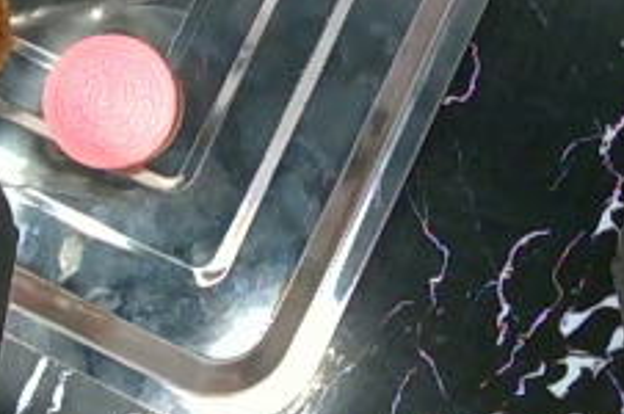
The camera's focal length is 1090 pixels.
1. Scanning sideways across the image, starting from which edge, left or right, would the pink cookie turn up later?
right
2. Would the pink cookie get closer to the centre if the camera's view shifted right?
no
